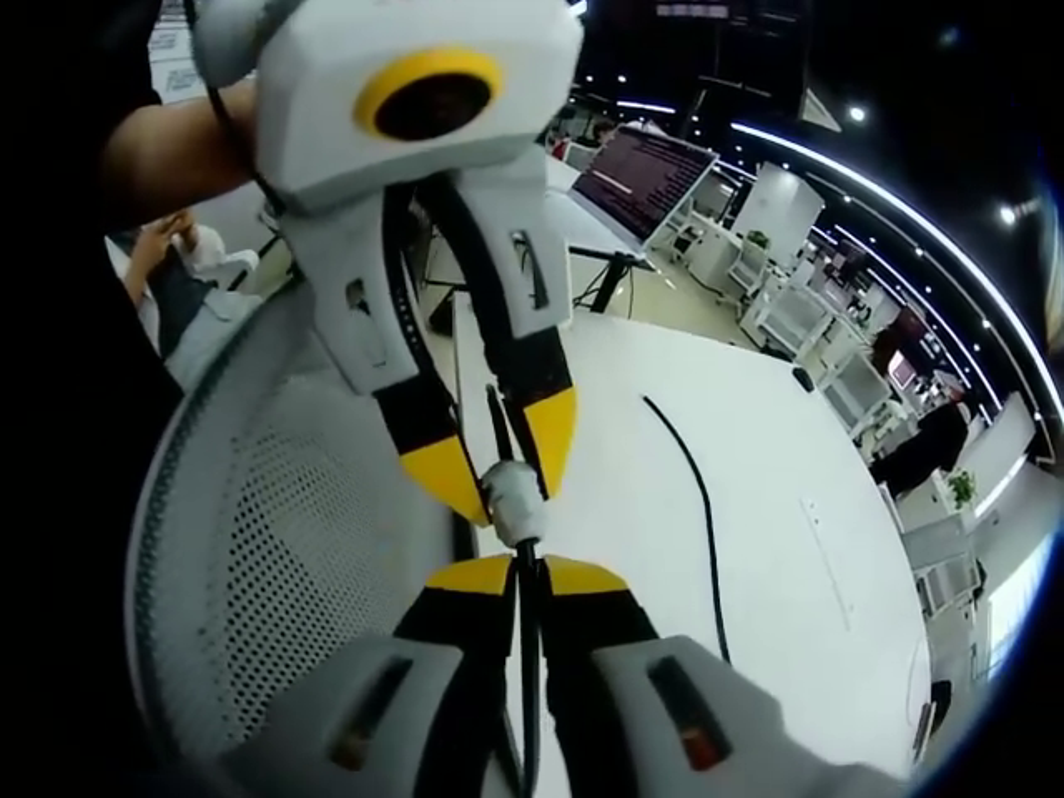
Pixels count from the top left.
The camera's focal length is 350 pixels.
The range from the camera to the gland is 12.0cm.
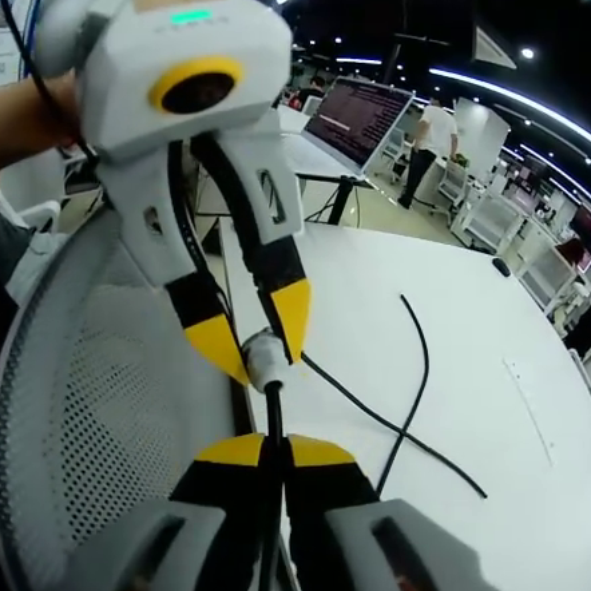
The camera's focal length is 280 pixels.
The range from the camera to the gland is 14.1cm.
